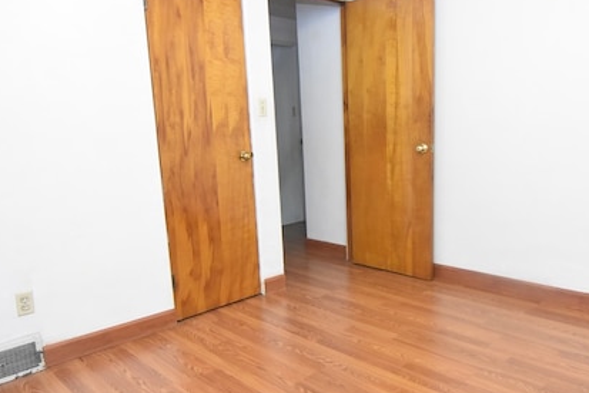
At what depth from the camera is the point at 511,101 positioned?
111 inches

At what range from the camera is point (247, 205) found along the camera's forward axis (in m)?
3.16

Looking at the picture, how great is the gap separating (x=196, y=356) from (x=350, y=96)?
7.28 ft

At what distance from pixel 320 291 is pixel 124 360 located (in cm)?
130

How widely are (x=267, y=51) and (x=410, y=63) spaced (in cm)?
96

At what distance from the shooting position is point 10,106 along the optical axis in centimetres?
231

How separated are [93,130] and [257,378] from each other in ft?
4.78

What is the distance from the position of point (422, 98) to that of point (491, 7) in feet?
2.26

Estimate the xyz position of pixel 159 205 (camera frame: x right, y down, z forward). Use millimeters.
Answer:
(-741, 55, 2784)

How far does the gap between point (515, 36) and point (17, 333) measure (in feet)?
10.1

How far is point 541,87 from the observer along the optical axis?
2678 millimetres

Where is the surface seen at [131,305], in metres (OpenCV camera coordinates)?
(-0.87, 0.60, 2.72)

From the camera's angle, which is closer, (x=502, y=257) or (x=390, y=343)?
(x=390, y=343)

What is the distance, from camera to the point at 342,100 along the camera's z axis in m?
3.81

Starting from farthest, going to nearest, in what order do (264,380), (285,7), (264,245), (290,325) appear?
(285,7) → (264,245) → (290,325) → (264,380)

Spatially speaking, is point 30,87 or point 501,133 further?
point 501,133

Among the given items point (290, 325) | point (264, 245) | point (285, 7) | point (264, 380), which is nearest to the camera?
point (264, 380)

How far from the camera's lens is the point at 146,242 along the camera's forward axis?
275 cm

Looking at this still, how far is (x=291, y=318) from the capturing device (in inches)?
112

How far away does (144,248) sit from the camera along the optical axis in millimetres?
2751

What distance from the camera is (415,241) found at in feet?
11.1

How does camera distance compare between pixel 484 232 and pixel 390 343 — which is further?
pixel 484 232

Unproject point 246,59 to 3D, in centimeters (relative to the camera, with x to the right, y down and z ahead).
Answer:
(-29, -85, 307)
